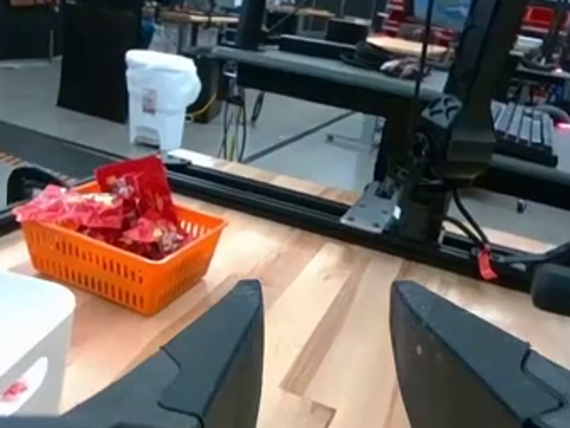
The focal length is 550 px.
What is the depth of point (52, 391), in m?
0.298
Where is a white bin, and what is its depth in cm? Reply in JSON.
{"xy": [161, 74], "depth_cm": 362.9}
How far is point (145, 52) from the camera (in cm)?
366.7
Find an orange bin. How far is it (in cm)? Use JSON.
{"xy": [138, 281], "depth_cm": 42.1}
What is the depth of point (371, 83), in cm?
95.6
